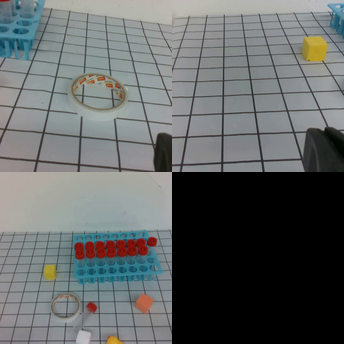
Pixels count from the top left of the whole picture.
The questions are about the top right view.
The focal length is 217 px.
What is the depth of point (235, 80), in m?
0.421
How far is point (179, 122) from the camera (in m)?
0.339
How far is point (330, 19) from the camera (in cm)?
63.6
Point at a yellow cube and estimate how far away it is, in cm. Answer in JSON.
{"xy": [315, 48], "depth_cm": 44.5}
